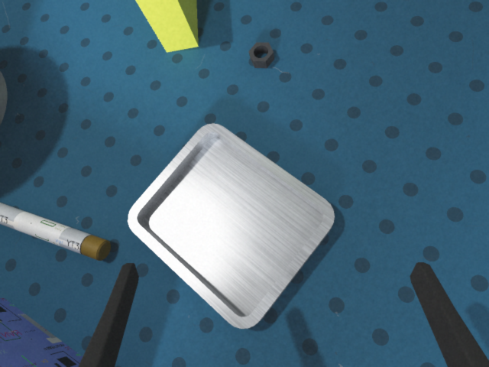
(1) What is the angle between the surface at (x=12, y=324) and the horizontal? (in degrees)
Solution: 90
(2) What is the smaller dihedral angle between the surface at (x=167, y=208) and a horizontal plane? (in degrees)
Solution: 0
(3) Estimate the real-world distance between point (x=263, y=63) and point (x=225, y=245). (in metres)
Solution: 0.133
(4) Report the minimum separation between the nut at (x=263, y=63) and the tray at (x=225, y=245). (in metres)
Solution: 0.056
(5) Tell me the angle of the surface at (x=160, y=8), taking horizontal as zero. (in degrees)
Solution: 90
